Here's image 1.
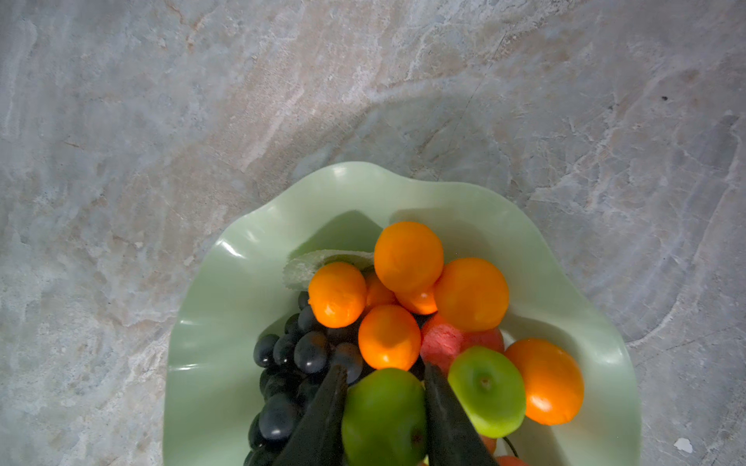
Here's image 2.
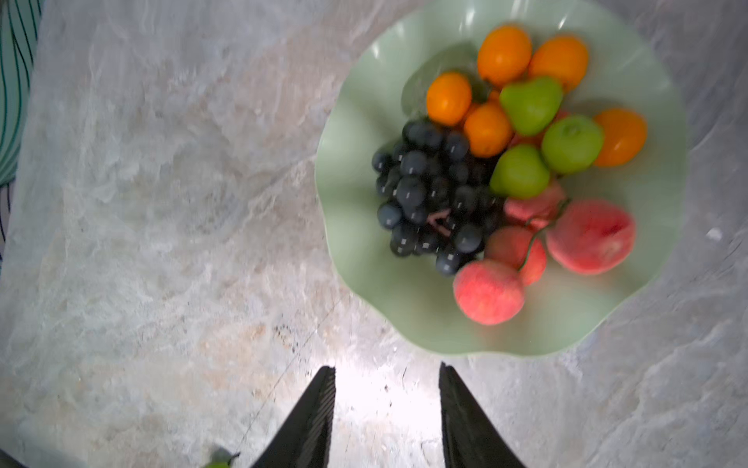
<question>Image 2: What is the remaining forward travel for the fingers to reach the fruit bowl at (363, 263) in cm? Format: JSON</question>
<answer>{"result_cm": 11.0}</answer>
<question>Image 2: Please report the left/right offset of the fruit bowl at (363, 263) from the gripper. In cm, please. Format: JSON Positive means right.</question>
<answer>{"right_cm": -1.3}</answer>
